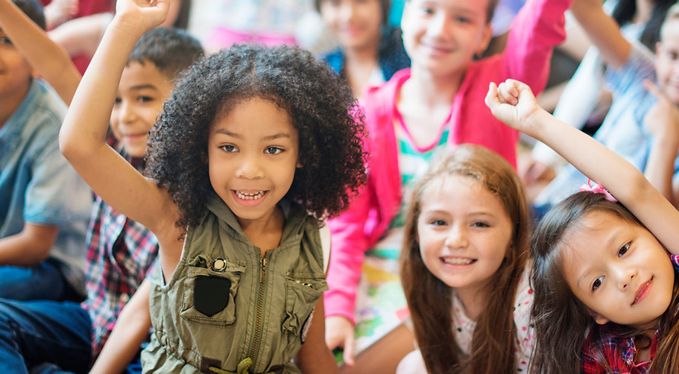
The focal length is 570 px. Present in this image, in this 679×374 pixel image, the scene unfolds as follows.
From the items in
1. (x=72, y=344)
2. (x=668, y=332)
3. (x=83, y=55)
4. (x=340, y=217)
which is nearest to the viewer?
(x=668, y=332)

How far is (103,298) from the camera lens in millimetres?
1282

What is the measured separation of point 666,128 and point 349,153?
0.88 m

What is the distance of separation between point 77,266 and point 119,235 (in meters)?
0.27

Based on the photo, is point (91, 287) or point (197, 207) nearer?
point (197, 207)

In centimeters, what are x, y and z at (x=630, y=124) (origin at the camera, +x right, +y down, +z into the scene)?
(78, -17, 153)

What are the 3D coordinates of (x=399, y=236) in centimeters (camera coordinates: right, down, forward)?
(16, 13, 148)

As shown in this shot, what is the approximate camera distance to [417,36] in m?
1.41

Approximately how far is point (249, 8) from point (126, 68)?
101cm

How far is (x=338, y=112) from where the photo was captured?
3.29ft

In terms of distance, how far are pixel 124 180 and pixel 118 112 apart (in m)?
0.46

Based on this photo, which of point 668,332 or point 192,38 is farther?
point 192,38

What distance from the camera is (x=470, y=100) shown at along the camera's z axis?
1410 millimetres

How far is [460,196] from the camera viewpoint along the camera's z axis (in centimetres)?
109

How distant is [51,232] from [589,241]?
116 centimetres

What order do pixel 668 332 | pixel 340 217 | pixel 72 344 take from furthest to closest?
pixel 340 217 > pixel 72 344 > pixel 668 332

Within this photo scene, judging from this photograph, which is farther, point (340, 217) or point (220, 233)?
point (340, 217)

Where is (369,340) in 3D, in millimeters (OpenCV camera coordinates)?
(64, 331, 1235)

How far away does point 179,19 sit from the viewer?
194 centimetres

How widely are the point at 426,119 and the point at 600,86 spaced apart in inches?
21.7

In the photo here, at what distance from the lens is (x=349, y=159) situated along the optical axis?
104cm

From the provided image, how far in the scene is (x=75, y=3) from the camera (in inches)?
73.1

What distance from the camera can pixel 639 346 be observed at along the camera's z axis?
0.96 metres
